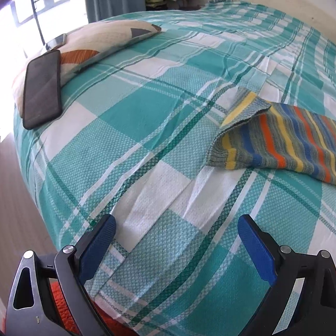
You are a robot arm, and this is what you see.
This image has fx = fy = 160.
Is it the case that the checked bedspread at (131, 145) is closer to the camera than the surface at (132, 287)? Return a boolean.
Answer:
false
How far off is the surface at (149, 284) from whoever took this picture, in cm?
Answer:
Roughly 9.3 cm.
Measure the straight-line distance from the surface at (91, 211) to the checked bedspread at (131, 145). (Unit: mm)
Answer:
70 mm or so.
